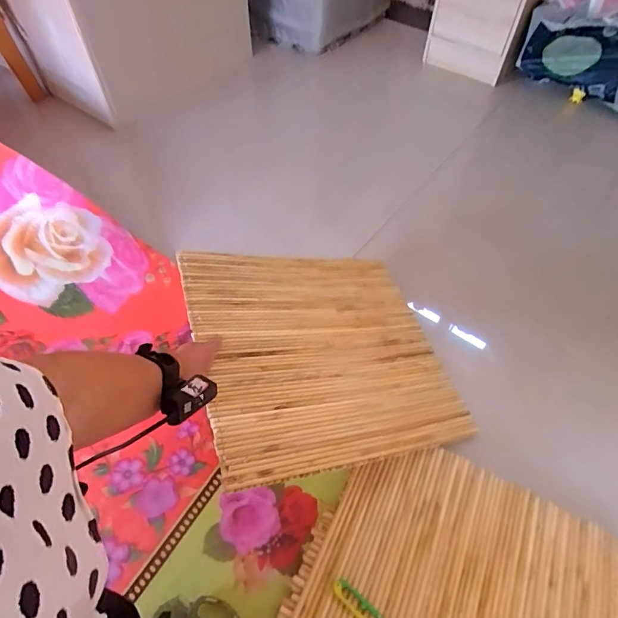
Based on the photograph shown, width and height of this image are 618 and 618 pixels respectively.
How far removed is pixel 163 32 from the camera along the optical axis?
54.41 inches

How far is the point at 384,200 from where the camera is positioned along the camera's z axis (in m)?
1.96

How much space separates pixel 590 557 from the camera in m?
0.62

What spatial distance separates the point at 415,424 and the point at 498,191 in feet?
4.93

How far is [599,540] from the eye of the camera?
0.64 m

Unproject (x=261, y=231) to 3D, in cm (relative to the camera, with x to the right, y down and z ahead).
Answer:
(-22.2, -36.1, 201.4)

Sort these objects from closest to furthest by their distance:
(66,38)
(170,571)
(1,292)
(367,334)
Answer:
(170,571), (367,334), (1,292), (66,38)

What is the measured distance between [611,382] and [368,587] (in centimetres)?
207.5

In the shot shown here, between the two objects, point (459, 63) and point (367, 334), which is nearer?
point (367, 334)

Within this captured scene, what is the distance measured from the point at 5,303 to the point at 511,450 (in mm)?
2516

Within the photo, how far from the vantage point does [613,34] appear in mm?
1234

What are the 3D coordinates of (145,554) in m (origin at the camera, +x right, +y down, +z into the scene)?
(-0.244, 0.367, 0.642)

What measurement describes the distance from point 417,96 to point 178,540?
68.25 inches

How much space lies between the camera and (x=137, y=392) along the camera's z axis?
0.42 meters

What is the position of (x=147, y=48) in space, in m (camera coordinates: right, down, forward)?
(-0.539, -0.872, 1.439)

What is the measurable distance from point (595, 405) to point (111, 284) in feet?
7.54

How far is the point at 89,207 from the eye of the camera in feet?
3.19

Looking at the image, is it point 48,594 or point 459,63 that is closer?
point 48,594

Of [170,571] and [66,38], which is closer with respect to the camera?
[170,571]

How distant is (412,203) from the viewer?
190.7cm

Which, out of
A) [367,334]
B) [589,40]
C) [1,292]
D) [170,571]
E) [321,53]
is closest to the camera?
[170,571]

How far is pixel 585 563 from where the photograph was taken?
24.39 inches

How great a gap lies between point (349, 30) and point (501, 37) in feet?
1.94
